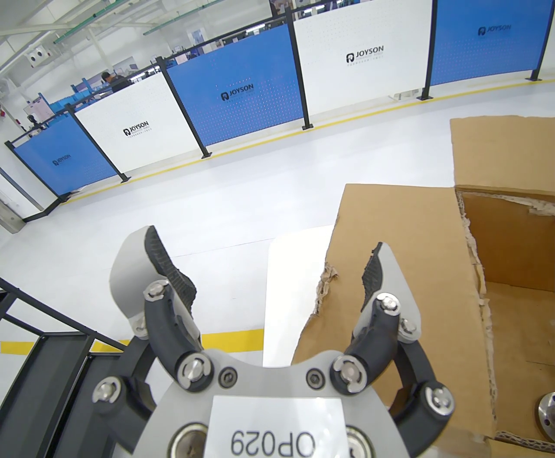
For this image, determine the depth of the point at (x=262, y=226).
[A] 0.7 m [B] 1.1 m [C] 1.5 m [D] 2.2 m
C
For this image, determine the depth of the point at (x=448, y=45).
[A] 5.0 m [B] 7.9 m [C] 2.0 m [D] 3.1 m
C
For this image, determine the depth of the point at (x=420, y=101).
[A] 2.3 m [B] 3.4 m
A
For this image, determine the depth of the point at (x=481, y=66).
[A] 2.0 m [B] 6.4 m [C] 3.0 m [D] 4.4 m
A
